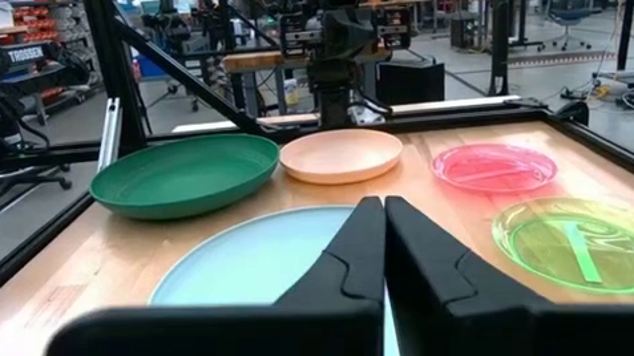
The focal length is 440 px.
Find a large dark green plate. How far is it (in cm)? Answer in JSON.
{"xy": [178, 179], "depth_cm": 61.8}
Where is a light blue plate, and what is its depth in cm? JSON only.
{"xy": [243, 266], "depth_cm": 37.6}
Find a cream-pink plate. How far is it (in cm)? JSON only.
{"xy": [340, 157], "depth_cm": 64.9}
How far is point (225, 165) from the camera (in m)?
0.649
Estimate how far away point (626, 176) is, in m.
0.524
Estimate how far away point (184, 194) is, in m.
0.578
